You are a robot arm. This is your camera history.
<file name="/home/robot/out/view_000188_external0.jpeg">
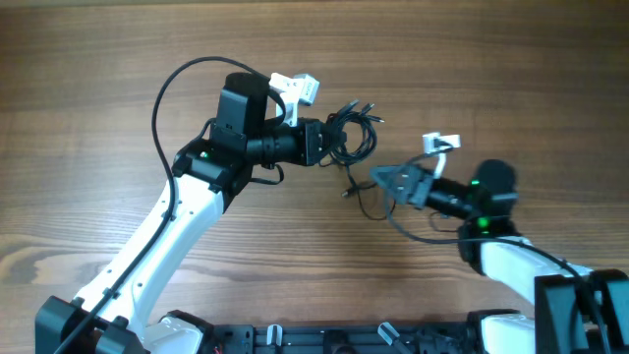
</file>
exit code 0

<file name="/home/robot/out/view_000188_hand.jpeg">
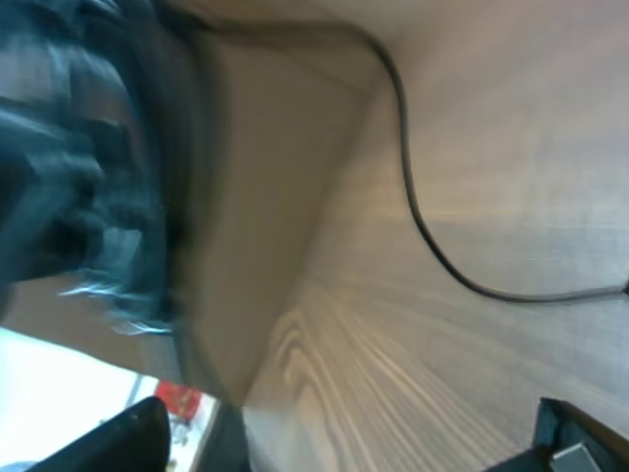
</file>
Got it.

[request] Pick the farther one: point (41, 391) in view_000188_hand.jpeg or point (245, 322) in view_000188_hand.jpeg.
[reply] Between point (41, 391) in view_000188_hand.jpeg and point (245, 322) in view_000188_hand.jpeg, the greater distance from the camera belongs to point (41, 391) in view_000188_hand.jpeg.
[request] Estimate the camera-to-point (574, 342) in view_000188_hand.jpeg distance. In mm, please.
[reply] The distance from the camera to point (574, 342) in view_000188_hand.jpeg is 236 millimeters.
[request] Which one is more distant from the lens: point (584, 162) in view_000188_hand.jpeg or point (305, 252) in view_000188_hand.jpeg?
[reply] Comparing how far point (584, 162) in view_000188_hand.jpeg and point (305, 252) in view_000188_hand.jpeg are from the camera, the farther is point (305, 252) in view_000188_hand.jpeg.
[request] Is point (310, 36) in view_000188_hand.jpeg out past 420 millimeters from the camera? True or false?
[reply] True
